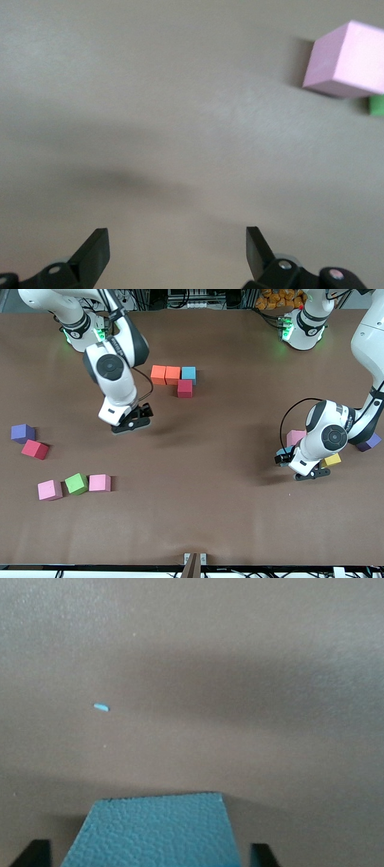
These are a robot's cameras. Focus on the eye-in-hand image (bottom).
Checking: how far is point column 314, row 789 from my camera right now in m? Answer in JSON.
Answer:
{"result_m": 0.175}
Estimate how far from the lens point column 318, row 700 is. I need it in m. Answer in JSON.
Answer:
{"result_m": 0.166}
Is distance camera to point column 130, row 718 smaller than 0.4 m? Answer in JSON.
Answer:
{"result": true}
Please tell me the depth of point column 266, row 807 as seen from the camera. I need it in m. Answer in JSON.
Answer:
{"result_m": 0.176}
How far away from the viewer does point column 258, row 628 sit in m? Answer in JSON.
Answer:
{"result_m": 0.159}
How far is point column 101, row 716 from me, looking through this camera in m? Answer in JSON.
Answer:
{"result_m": 0.164}
